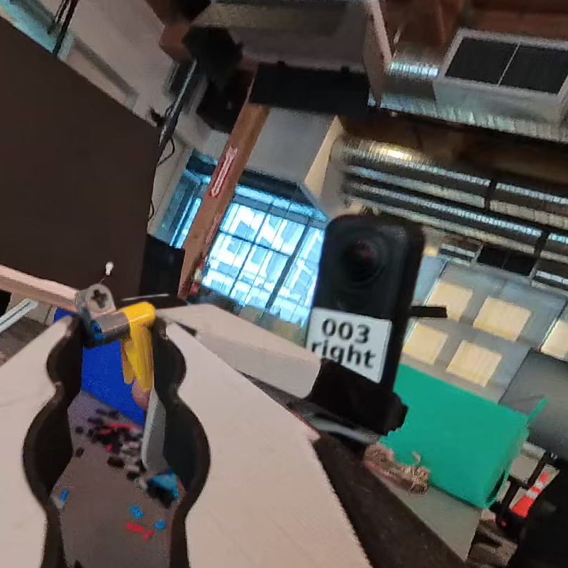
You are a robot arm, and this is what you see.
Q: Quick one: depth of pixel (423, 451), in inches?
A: 62.1 inches.
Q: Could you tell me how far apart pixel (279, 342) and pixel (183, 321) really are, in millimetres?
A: 38 millimetres.
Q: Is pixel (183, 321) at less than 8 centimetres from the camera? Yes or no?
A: No.
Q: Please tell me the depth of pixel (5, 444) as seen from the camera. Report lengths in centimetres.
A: 8.1 centimetres.
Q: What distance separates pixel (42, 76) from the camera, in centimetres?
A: 69.3 centimetres.
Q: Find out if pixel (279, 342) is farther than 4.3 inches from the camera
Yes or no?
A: Yes.
